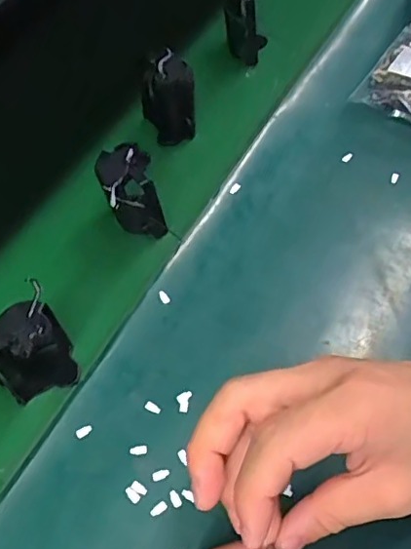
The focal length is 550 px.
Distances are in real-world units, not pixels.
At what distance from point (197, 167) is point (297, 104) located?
109 mm

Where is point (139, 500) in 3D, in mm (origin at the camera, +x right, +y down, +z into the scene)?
(-43, 147, 354)

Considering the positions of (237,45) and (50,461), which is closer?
(50,461)

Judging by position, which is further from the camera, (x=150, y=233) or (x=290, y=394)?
(x=150, y=233)

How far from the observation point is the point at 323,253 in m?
0.45

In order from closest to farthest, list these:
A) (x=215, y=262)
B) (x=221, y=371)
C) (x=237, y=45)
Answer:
(x=221, y=371), (x=215, y=262), (x=237, y=45)

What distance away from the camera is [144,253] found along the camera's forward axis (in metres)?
0.46

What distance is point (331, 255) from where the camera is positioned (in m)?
0.45

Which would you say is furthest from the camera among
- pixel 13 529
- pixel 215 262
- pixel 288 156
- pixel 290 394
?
pixel 288 156

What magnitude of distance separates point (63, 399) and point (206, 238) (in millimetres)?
165

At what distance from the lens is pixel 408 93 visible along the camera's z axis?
51.2 cm

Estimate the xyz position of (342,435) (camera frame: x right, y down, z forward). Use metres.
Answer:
(0.056, 0.066, 0.220)

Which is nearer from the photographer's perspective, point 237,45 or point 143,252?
point 143,252

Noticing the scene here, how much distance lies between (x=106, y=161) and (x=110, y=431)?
202mm

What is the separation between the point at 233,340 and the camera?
1.351 ft

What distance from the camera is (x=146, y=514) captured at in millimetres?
350

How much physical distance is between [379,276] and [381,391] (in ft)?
0.73

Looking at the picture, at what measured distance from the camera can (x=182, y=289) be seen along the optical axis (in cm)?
43.1

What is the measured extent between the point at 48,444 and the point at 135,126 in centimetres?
29.9

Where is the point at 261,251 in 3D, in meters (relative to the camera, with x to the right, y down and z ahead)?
(0.046, -0.019, 0.447)

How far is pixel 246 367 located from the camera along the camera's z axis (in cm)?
40.1

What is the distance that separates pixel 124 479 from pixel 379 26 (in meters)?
0.52

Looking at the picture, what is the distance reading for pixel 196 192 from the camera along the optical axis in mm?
527
